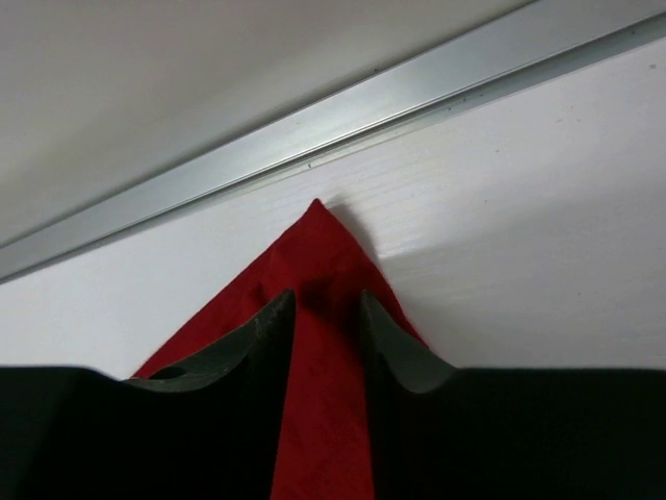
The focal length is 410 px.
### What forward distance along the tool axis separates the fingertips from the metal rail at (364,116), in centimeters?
Around 5.9 cm

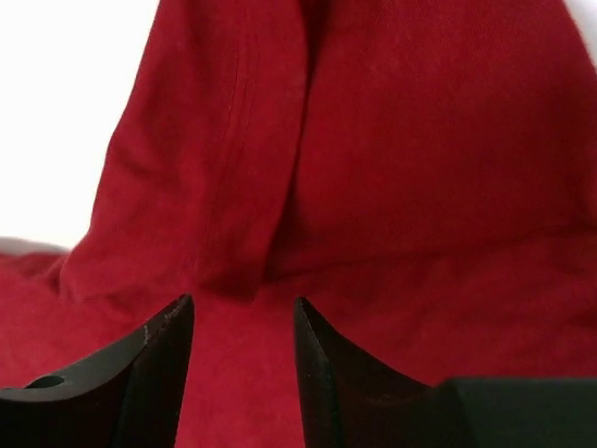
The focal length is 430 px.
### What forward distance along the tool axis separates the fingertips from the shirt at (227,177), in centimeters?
Around 3.3 cm

